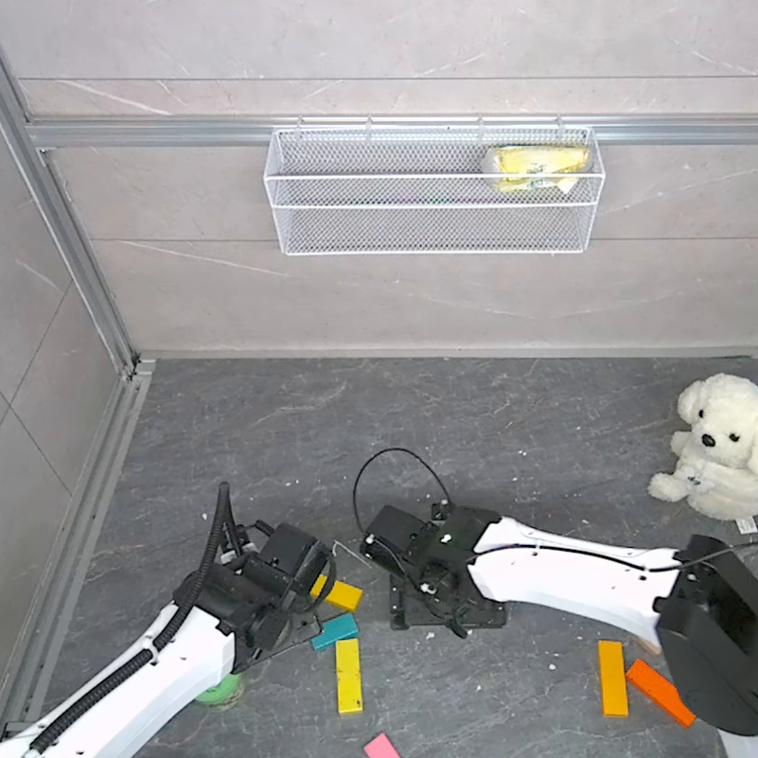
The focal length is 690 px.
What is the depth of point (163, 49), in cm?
86.6
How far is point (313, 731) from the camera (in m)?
0.835
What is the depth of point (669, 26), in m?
0.844
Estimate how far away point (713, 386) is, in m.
0.930
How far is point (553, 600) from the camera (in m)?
0.587
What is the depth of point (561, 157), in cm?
86.0
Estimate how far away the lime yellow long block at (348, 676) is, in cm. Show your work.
Physical size ≈ 9.3 cm
Edge pixels: (348, 638), (348, 715)
Apparent size = 715 - 638 = 77 px
Depth = focal length × physical size / apparent size = 690 × 9.3 / 77 = 83.3 cm
